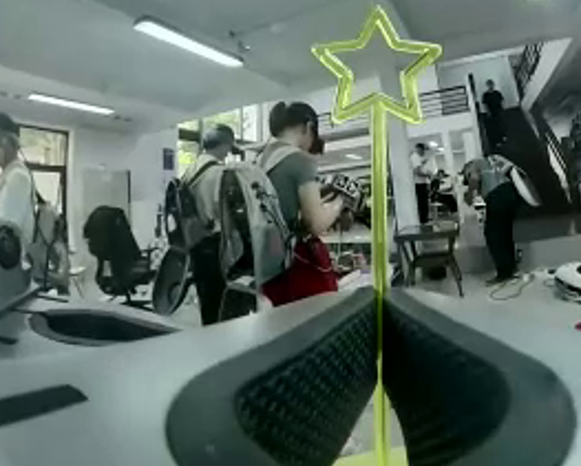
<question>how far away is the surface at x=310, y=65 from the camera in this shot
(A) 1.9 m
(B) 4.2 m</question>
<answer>(B) 4.2 m</answer>
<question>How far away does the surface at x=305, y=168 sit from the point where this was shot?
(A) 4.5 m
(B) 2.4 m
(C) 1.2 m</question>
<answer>(C) 1.2 m</answer>
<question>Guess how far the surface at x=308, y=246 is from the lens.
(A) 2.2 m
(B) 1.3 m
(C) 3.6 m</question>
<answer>(B) 1.3 m</answer>
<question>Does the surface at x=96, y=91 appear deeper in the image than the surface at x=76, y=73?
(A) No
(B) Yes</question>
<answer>(B) Yes</answer>
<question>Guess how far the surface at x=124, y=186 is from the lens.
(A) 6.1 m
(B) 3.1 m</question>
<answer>(A) 6.1 m</answer>
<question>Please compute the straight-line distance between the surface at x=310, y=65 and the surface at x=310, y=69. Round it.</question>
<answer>0.1 m</answer>
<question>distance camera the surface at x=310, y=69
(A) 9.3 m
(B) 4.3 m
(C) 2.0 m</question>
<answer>(B) 4.3 m</answer>
